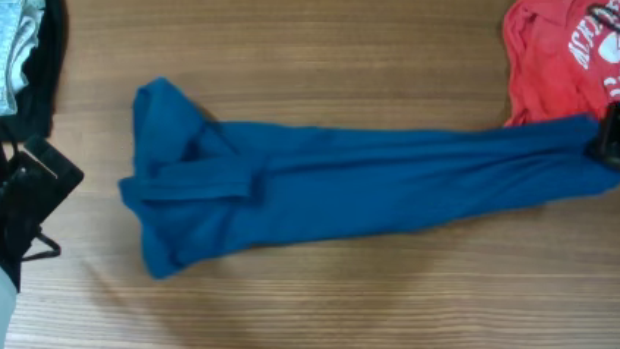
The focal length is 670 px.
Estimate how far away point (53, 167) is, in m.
0.719
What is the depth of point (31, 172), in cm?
69.6
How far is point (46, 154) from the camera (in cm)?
71.9
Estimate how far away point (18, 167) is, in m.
0.692
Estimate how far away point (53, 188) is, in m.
0.704
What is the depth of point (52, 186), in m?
0.704
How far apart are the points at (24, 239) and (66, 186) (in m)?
0.163
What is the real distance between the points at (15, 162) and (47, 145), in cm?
4.1
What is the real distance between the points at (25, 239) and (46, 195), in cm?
13.7
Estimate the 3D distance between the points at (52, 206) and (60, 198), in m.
0.012
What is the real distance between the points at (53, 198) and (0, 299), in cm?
21.1
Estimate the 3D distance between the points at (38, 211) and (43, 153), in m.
0.067
